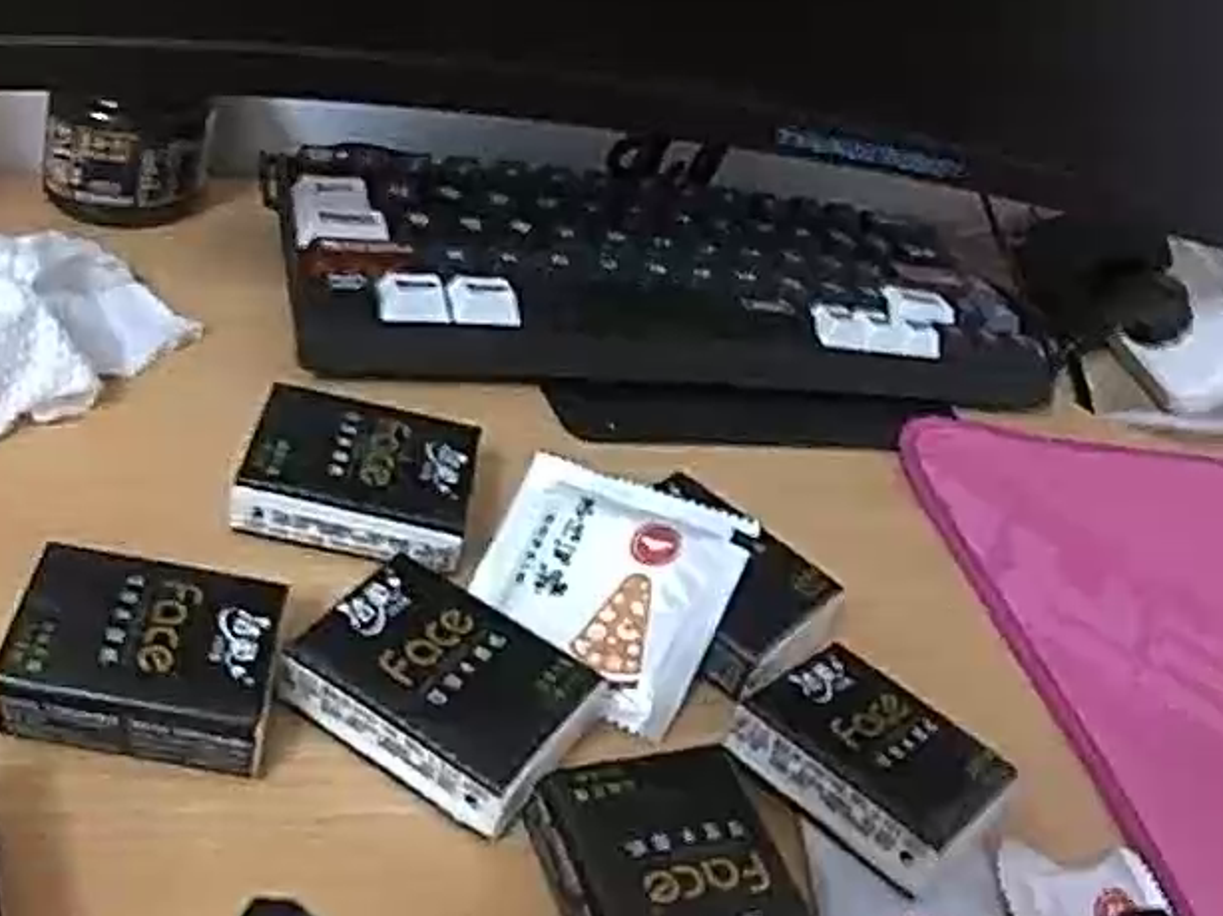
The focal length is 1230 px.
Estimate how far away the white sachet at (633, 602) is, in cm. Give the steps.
Physical size ≈ 6.5 cm
Edge pixels: (491, 537), (712, 639)
Apparent size = √((712 − 491)² + (639 − 537)²) = 243 px
Depth = focal length × physical size ÷ apparent size = 1230 × 6.5 ÷ 243 = 32.9 cm
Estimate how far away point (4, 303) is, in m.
0.302
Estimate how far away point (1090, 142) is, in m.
0.405
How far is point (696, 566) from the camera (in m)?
0.320
